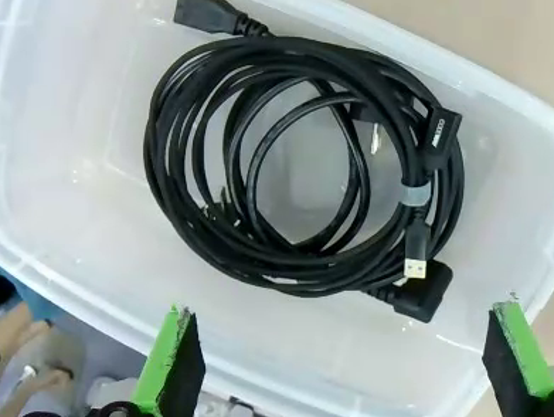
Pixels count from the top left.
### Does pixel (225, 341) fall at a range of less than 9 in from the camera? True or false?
False.

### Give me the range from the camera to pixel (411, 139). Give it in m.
About 0.249 m.

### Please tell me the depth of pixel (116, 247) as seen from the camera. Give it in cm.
About 34.9 cm.

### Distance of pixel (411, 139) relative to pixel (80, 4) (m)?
About 0.224 m.

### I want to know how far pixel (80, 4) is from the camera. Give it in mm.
About 299 mm.

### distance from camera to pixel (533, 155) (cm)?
About 31.2 cm.

